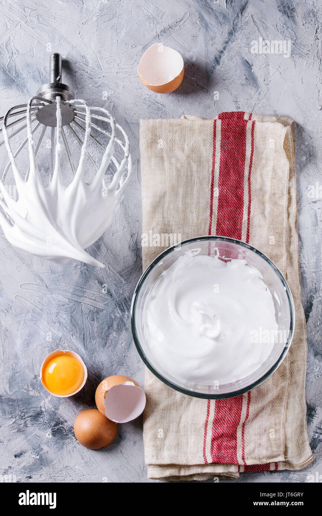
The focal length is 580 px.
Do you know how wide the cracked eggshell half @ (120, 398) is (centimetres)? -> 4.3
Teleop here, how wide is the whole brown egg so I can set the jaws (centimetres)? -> 4.1
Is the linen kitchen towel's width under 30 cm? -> yes
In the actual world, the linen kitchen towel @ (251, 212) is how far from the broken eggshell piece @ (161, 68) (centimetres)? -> 17.6
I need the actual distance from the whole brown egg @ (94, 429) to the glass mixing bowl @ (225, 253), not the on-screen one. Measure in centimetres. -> 21.0
